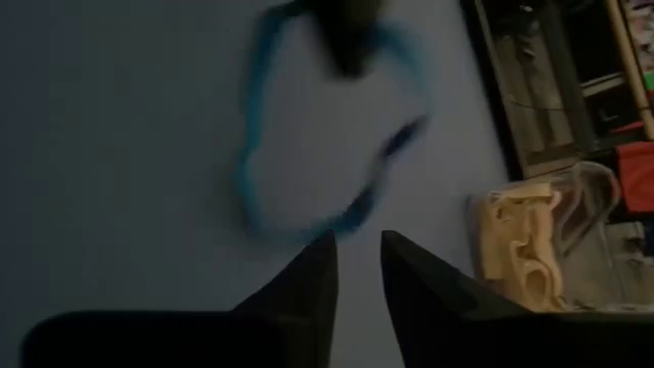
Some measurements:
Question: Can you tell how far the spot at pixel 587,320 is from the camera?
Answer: 3.5 centimeters, roughly.

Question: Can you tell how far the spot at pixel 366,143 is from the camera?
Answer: 27.9 centimeters, roughly.

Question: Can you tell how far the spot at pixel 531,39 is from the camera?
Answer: 248.2 centimeters, roughly.

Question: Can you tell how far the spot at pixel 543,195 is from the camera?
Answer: 37.1 centimeters, roughly.

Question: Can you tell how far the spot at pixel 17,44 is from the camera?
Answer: 14.4 centimeters, roughly.

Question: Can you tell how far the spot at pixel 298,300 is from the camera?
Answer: 6.1 centimeters, roughly.

